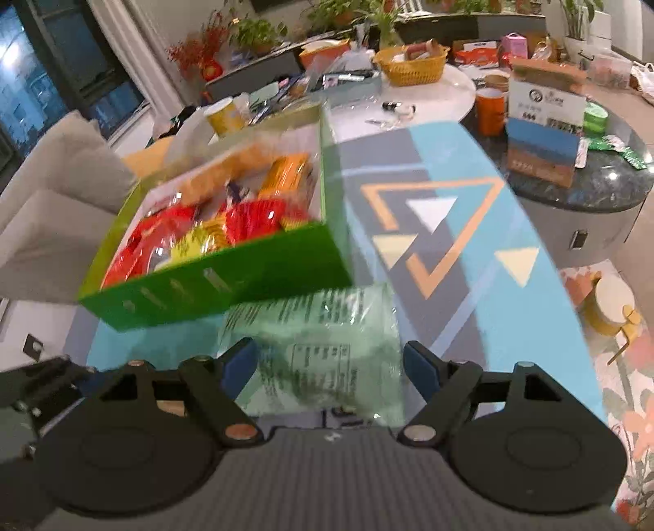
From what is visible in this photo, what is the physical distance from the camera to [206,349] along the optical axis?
22.9 cm

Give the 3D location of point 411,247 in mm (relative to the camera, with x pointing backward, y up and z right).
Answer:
(-226, 18, 62)

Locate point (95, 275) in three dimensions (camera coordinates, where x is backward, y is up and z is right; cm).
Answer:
(-25.8, -0.3, -25.5)

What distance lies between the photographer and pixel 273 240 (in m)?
0.179

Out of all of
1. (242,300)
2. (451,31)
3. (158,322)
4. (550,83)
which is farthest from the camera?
(451,31)

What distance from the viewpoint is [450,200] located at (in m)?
0.243

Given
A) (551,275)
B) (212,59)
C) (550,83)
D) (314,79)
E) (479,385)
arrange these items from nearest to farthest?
(479,385) → (551,275) → (550,83) → (314,79) → (212,59)

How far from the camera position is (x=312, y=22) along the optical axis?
5.150 feet

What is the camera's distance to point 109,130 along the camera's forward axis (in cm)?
139.2

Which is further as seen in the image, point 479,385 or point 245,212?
point 245,212

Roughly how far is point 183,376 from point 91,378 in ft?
0.395

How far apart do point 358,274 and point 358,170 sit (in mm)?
135

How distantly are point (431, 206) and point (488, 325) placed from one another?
11.7cm

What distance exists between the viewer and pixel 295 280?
8.27 inches

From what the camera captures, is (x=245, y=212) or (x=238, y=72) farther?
(x=238, y=72)

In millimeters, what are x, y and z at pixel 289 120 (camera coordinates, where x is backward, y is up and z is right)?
(-309, 169, -46)

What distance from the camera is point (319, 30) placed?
5.290ft

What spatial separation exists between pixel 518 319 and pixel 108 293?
322 millimetres

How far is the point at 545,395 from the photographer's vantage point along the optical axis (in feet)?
0.217

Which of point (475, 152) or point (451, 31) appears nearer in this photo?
point (475, 152)

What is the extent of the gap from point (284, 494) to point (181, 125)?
1607mm

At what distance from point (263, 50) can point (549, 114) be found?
2014mm

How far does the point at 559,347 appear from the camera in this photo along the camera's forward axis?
5.70 inches
